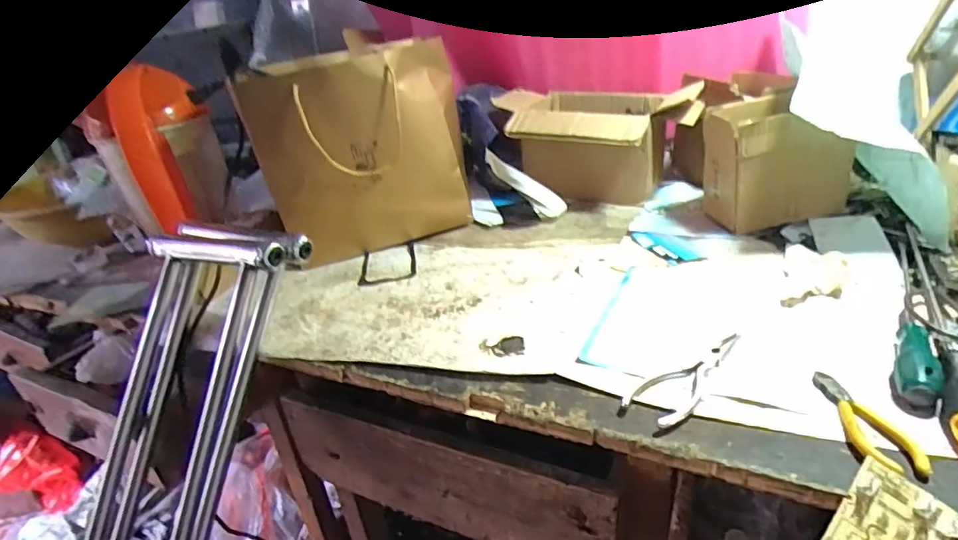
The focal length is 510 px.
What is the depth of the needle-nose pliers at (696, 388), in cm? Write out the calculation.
Edge pixels: (619, 407), (736, 342)
Actual size parallel to the image plane: about 11.9 cm
Size in the image = sqrt((736 - 619)^2 + (407 - 342)^2) = 134 px
Depth = focal length * actual size / size in the image = 510 * 11.9 / 134 = 45.3 cm
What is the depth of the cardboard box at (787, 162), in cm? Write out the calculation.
Edge pixels: (703, 162), (853, 162)
Actual size parallel to the image plane: about 19.2 cm
Size in the image = 853 - 703 = 150 px
Depth = focal length * actual size / size in the image = 510 * 19.2 / 150 = 65.3 cm
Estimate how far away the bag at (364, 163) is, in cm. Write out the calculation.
Edge pixels: (345, 33), (409, 243)
Actual size parallel to the image plane: about 32.0 cm
Size in the image = sqrt((409 - 345)^2 + (243 - 33)^2) = 220 px
Depth = focal length * actual size / size in the image = 510 * 32.0 / 220 = 74.2 cm
